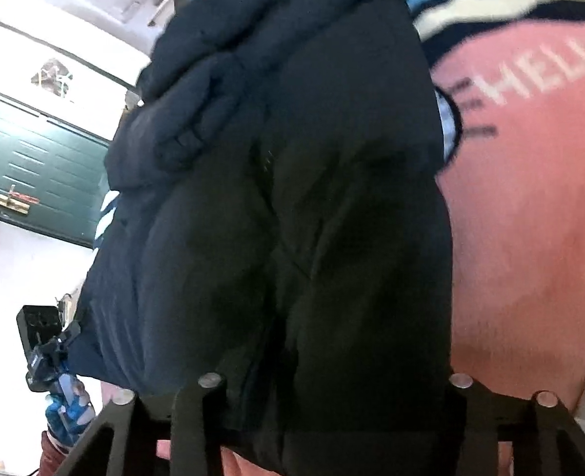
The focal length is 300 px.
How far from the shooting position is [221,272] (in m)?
0.16

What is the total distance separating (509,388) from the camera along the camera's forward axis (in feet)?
0.24

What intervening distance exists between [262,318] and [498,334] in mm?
103

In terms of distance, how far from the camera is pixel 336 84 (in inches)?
6.10

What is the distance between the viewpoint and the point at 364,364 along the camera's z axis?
88mm

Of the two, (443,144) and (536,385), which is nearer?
(536,385)

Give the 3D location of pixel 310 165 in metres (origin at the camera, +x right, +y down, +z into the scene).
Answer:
(0.009, -0.037, 0.150)

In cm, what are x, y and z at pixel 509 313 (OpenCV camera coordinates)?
(7.4, 2.6, 8.2)

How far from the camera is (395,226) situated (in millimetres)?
108

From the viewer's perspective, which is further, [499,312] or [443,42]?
[443,42]

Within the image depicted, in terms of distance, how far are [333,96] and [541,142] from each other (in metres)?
0.11

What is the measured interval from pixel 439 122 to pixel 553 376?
117 mm

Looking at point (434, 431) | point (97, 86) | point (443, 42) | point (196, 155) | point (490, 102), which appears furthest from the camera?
point (97, 86)

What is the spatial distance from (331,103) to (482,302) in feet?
0.41

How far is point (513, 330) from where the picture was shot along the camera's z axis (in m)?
0.08

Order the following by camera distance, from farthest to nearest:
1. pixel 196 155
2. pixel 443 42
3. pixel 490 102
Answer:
pixel 196 155
pixel 443 42
pixel 490 102

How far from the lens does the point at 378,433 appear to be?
0.07 m

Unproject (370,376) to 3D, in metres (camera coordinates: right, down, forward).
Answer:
(0.024, 0.044, 0.085)

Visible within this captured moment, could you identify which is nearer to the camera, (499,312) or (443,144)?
(499,312)

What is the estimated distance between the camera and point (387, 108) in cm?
13.1

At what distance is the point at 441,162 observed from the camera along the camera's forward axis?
11.8cm

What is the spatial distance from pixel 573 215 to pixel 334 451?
0.388 ft

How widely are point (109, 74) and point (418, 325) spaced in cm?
182.0
